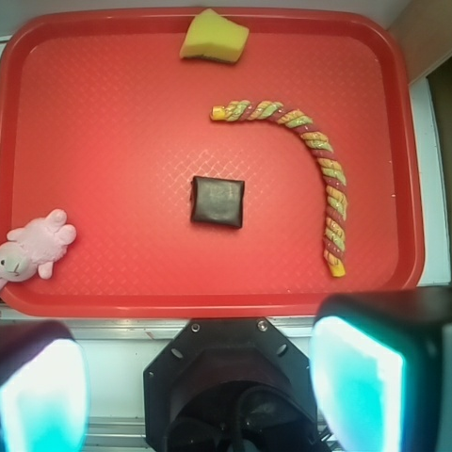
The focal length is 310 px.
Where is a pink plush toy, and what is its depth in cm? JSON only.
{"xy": [24, 252], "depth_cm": 25.8}
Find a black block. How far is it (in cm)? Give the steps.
Pixel: (217, 202)
Edge pixels: (192, 199), (242, 205)
Size in pixels = sqrt((242 - 192)**2 + (205 - 199)**2) = 50 px
Physical size ~ 4.3 cm
Depth = focal length * physical size / size in pixels = 310 * 4.3 / 50 = 26.7 cm
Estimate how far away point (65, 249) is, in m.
0.275
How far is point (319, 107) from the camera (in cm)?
30.5
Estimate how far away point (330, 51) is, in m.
0.311
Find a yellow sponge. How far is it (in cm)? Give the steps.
Pixel: (216, 37)
Edge pixels: (187, 30), (242, 50)
Size in pixels = sqrt((242 - 187)**2 + (50 - 30)**2) = 59 px
Physical size ~ 5.6 cm
Depth = focal length * physical size / size in pixels = 310 * 5.6 / 59 = 29.4 cm
